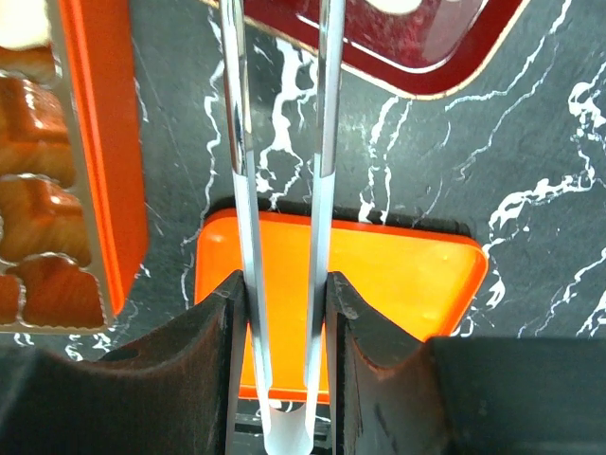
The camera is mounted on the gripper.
Please tell me the depth of the surface at x=165, y=347 as seen from the camera. Use centimeters. Number only. 7.9
If you measured from the camera, how much farther would the surface at x=524, y=269 be than the surface at x=341, y=312 in centimeters? Number only. 18.6
Based on this photo, what's the distance between the surface at x=76, y=224 and the surface at x=524, y=269 in centimeters? Number only. 28.8
Work out how far the surface at x=76, y=224 is from the camera's viewpoint. Use centimeters. Number only. 22.0
